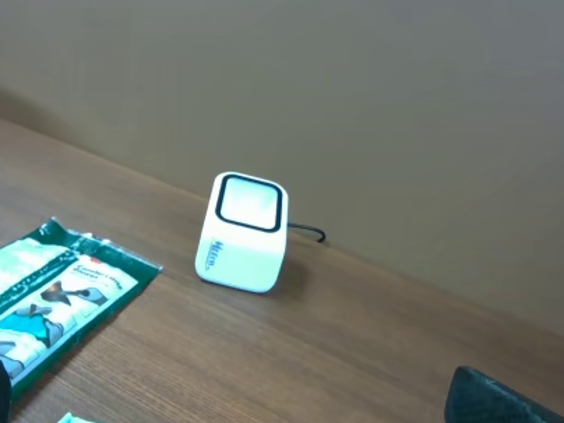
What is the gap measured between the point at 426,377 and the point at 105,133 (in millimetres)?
572

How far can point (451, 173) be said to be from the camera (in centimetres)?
58.3

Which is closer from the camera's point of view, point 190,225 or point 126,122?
point 190,225

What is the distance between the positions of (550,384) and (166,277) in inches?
16.21

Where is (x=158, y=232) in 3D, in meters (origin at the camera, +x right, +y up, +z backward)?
(-0.151, -0.026, -0.540)

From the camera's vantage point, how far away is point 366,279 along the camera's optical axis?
591mm

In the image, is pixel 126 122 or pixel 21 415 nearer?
pixel 21 415

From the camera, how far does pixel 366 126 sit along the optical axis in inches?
23.34

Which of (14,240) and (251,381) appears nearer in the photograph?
(251,381)

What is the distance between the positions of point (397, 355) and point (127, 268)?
0.919 feet

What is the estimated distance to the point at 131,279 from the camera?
42.1 cm

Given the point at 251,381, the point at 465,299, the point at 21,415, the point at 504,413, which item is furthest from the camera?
the point at 465,299

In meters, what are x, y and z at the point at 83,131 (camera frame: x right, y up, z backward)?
(-0.328, 0.131, -0.715)

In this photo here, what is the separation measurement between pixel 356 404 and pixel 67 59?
2.100 ft

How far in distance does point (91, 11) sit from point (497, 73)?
0.551 m

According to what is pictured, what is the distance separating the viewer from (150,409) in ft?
1.000

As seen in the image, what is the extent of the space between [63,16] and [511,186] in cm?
66.7

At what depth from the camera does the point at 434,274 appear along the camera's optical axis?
630 mm

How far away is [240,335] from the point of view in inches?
16.22

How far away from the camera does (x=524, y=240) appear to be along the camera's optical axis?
0.586 meters

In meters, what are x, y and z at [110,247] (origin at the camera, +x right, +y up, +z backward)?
(-0.179, -0.038, -0.456)

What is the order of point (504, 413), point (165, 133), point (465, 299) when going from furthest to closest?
point (165, 133) → point (465, 299) → point (504, 413)

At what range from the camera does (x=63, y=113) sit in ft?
2.348
